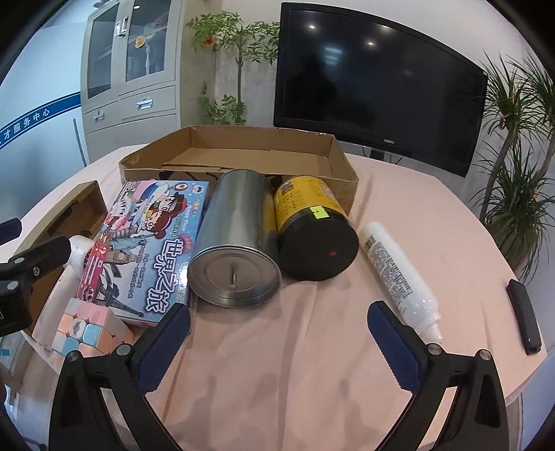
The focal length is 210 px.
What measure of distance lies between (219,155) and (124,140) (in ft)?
2.672

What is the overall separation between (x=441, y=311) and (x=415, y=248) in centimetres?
15.3

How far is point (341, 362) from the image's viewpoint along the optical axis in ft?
0.718

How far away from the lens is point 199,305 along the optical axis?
256 millimetres

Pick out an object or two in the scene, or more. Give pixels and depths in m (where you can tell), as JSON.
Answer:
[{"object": "steel can", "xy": [236, 243]}, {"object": "counter", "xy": [312, 364], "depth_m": 0.215}, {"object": "yellow jar", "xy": [312, 215]}, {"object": "white tube", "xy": [399, 271]}]

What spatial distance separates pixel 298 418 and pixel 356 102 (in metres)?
1.048

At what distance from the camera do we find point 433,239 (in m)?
0.420

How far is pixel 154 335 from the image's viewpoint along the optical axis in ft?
0.234

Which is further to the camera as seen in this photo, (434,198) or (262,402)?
(434,198)

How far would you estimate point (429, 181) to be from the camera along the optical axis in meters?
0.706

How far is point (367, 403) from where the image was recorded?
0.584 ft

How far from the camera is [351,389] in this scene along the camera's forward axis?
0.632 feet

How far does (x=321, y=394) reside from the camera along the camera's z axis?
188 mm

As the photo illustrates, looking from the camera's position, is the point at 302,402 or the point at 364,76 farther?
the point at 364,76

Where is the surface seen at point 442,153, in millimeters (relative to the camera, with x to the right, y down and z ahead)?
(830, -441, 785)

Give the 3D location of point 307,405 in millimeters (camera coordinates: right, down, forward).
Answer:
(31, 178, 178)

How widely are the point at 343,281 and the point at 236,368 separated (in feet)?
0.646
